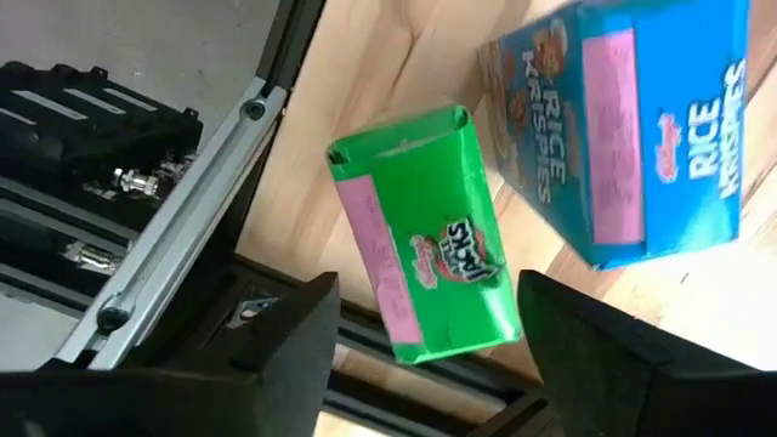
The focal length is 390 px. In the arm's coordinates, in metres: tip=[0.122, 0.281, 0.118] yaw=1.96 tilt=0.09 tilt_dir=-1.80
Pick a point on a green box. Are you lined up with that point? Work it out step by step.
Green box: pixel (424, 231)
Spot straight below the gripper: (433, 276)
Offset right in the image ≈ -0.003 m
Offset up in the image ≈ 0.014 m
Image right, in the arm's axes = (cos(yaw), sin(yaw)) = (cos(1.96), sin(1.96)) = (-0.379, 0.925)
Image up, in the arm's axes = (-sin(yaw), cos(yaw)) = (-0.925, -0.379)
Move = offset right · image right + offset up · image up = -0.003 · (-0.379, 0.925) + 0.014 · (-0.925, -0.379) = (-0.012, -0.008) m
Target = tip + move = (0.122, 0.281) + (-0.012, -0.008) = (0.110, 0.273) m
Length of the move = √((-0.012)² + (-0.008)²) = 0.014 m
Lined up (within 0.02 m)? 0.014 < 0.02, so yes
